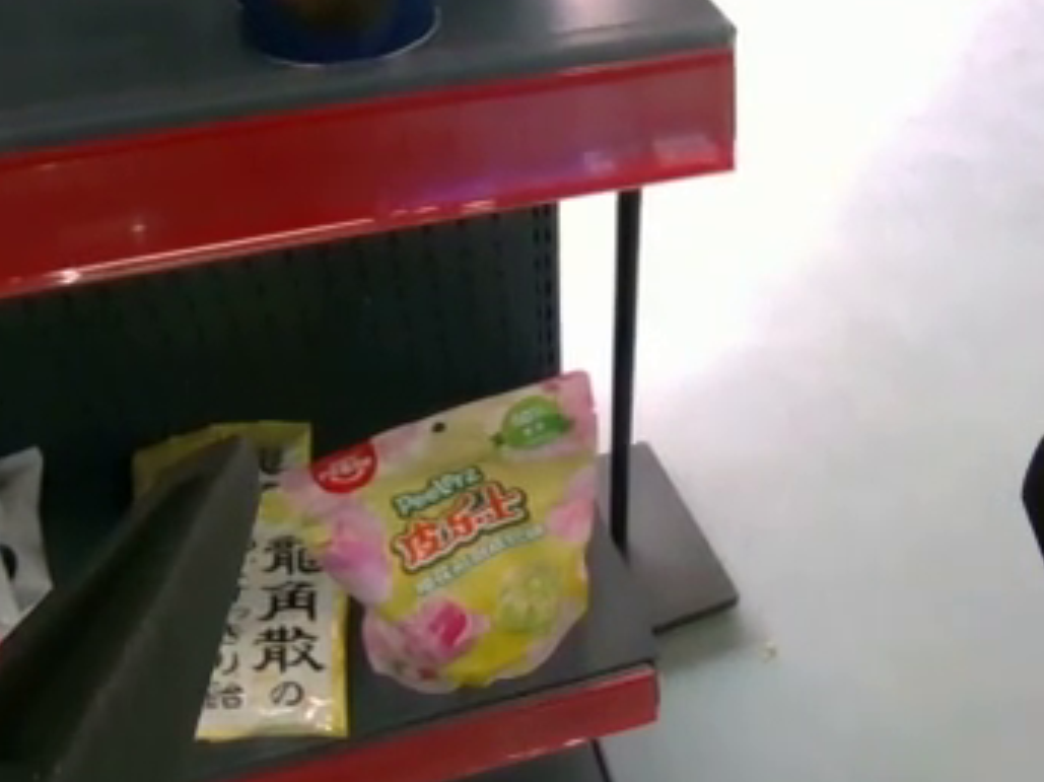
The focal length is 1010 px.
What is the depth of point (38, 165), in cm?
29.0
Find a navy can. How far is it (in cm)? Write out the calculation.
Location: (330, 7)
Endpoints: (241, 10), (433, 10)
Size in pixels = 433 − 241 = 192 px
Actual size ≈ 5.9 cm
Distance = focal length × actual size / size in pixels = 1010 × 5.9 / 192 = 31.0 cm
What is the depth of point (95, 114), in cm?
29.5
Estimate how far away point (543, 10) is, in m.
0.336
